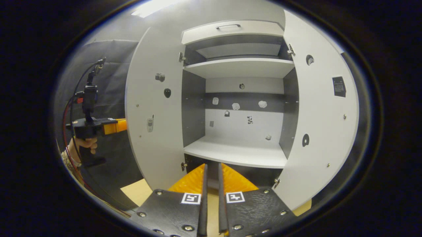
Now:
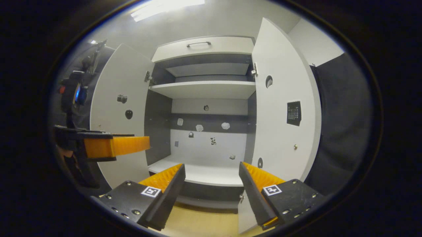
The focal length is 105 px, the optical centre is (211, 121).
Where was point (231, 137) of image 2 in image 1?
[268, 116]
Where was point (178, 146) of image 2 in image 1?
[213, 126]
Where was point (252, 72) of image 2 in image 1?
[288, 52]
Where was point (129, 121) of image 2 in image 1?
[168, 100]
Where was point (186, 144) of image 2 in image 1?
[222, 124]
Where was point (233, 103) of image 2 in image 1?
[268, 83]
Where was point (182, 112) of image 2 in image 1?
[217, 91]
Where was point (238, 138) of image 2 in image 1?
[275, 117]
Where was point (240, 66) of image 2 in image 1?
[273, 47]
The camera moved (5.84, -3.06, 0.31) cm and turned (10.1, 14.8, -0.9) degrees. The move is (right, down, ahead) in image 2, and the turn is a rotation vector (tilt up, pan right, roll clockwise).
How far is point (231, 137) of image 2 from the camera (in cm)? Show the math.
Match in image 1: (268, 116)
Lens distortion: too large to triangulate
Depth: about 61.9 cm
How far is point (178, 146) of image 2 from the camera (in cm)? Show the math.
Match in image 1: (213, 126)
Lens distortion: too large to triangulate
Depth: about 67.2 cm
